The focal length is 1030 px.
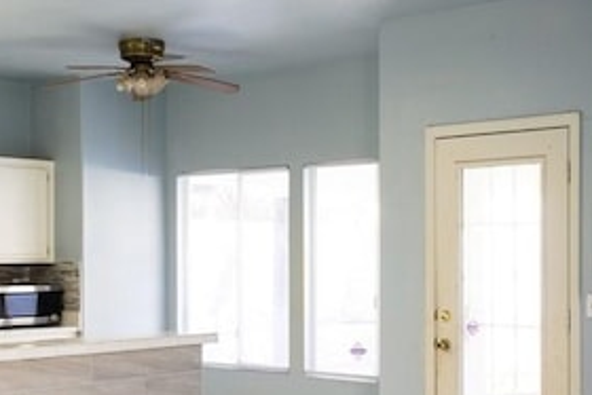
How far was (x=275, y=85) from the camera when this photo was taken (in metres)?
7.47

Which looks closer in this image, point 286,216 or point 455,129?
point 455,129

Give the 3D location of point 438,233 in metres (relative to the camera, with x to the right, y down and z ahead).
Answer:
(0.79, 0.20, 5.61)

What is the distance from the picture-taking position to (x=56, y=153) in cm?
777

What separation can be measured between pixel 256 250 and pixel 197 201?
2.43 ft

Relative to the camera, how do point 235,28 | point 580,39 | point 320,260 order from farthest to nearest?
point 320,260
point 235,28
point 580,39

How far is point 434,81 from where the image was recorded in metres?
5.67

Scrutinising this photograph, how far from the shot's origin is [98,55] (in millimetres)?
6864

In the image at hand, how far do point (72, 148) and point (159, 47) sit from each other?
1698 millimetres

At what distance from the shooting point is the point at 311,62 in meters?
7.10

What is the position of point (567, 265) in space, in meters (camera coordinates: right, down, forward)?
(1.37, 0.34, 5.09)

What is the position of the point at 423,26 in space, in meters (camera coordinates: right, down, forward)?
(0.71, -0.94, 5.72)

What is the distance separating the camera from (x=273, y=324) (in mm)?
7483

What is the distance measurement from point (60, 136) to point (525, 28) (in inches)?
151

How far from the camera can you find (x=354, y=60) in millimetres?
6954

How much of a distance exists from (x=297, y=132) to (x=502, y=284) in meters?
2.42

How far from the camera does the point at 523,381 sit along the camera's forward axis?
5248mm

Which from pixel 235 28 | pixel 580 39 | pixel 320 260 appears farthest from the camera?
pixel 320 260

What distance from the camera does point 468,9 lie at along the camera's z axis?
5.51 metres

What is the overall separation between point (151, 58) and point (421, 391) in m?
2.50

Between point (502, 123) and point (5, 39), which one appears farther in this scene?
point (5, 39)

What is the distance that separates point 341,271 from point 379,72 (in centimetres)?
155

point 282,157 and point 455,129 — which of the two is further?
point 282,157
